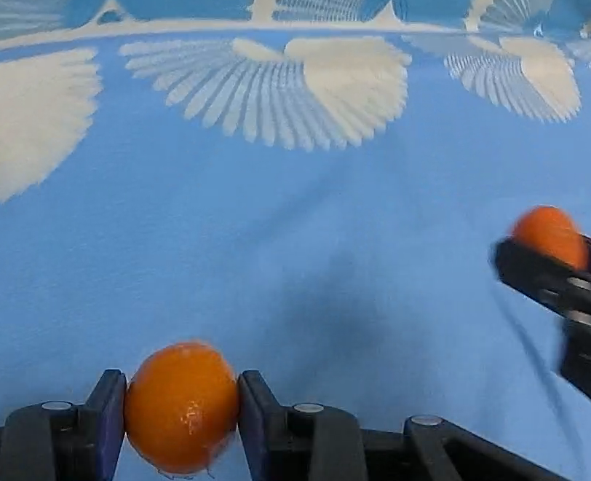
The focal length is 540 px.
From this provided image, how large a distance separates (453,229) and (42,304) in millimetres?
298

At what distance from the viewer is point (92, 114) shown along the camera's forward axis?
37.8 cm

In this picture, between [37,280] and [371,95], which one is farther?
[371,95]

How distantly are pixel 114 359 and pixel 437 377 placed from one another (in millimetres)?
198

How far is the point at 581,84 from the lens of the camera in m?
0.63

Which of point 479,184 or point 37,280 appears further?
point 479,184

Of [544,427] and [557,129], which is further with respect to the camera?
[557,129]

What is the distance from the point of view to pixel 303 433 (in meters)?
0.10

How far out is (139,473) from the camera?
25.4 centimetres

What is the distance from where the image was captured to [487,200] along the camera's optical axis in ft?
1.44

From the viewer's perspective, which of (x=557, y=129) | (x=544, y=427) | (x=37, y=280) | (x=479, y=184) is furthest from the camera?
(x=557, y=129)

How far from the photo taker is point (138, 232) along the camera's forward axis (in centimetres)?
33.5

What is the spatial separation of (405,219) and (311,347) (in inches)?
5.20

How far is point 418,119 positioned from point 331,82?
0.09 meters

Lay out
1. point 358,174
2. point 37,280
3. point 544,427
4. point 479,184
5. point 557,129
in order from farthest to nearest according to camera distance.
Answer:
1. point 557,129
2. point 479,184
3. point 358,174
4. point 544,427
5. point 37,280

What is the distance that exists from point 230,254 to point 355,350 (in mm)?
99

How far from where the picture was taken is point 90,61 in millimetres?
399

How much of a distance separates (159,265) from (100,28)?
0.22 meters

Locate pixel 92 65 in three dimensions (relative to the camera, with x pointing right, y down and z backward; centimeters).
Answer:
(-15.9, -14.3, -39.9)

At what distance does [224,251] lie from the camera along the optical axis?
0.34 metres

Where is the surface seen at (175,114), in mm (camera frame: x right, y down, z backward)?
(-90, -97, -400)

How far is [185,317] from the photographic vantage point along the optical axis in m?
0.31

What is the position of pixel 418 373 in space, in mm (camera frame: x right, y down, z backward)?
(79, 82, -328)
